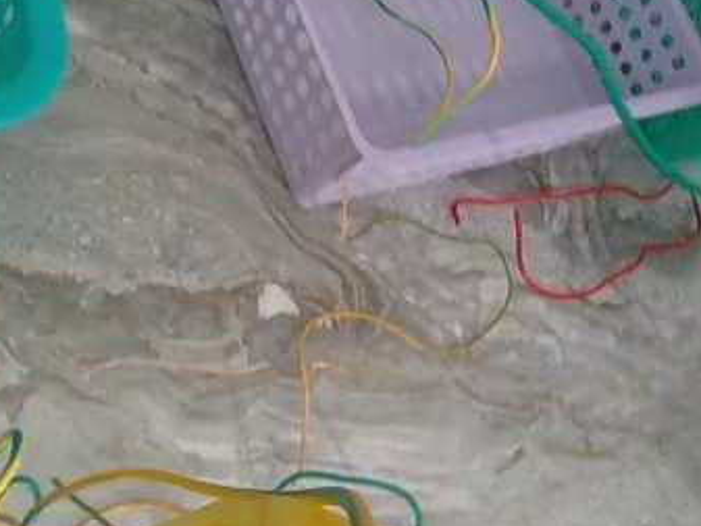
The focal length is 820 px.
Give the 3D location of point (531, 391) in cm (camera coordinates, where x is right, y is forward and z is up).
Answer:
(9.6, 45.5, -6.9)

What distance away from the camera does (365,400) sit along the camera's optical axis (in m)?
0.405

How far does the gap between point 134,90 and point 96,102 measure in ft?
0.070

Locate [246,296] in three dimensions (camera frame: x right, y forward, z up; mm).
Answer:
(-51, 393, -16)

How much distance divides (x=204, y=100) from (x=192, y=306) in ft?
0.366

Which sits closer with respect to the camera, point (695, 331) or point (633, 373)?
point (633, 373)

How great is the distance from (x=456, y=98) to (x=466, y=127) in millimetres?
19

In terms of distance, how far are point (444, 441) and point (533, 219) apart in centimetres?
15.2

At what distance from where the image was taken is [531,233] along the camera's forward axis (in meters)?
0.492

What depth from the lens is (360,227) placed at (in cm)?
43.7

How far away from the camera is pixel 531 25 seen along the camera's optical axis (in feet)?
1.794

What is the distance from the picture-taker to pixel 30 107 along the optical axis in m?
0.261

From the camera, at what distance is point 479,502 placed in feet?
1.371

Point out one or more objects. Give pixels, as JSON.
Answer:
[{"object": "thin red cable", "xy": [556, 296]}]

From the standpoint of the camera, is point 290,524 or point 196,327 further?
point 196,327

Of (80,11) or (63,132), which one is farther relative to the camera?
(80,11)

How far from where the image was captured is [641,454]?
0.477 m

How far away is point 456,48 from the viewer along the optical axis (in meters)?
0.509
